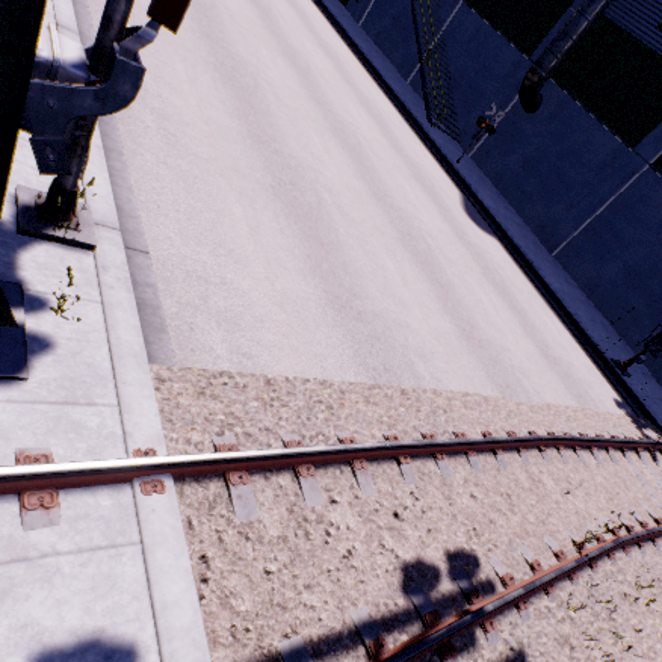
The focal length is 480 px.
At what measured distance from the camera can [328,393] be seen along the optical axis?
20.7ft

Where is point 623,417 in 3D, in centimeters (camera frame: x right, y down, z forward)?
(836, 251, 1313)

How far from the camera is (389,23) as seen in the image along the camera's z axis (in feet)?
112

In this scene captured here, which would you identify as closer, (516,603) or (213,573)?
(213,573)

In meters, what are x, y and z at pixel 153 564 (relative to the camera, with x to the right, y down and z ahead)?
(-1.30, 1.73, 3.45)

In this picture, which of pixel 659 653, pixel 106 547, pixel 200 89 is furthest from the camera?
pixel 200 89

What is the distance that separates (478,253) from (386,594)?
1328 centimetres

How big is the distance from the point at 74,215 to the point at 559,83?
25.0 m

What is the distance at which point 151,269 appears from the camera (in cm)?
611

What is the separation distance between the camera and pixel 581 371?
13989mm

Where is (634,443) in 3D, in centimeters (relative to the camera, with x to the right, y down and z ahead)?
(761, 284, 1145)

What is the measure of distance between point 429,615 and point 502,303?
10.8 m

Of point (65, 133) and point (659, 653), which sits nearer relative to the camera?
point (65, 133)

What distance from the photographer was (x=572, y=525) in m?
7.48

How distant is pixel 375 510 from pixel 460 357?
5.17 meters

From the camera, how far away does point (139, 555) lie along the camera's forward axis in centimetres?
347

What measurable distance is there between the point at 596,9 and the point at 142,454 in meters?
26.2

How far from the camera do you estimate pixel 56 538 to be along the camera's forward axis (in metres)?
3.27

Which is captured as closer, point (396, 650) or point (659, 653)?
point (396, 650)

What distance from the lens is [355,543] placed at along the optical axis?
4723 millimetres

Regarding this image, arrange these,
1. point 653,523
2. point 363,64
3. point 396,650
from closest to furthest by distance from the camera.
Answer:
1. point 396,650
2. point 653,523
3. point 363,64

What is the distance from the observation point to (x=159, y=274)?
20.5ft

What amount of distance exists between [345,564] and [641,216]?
68.9 ft
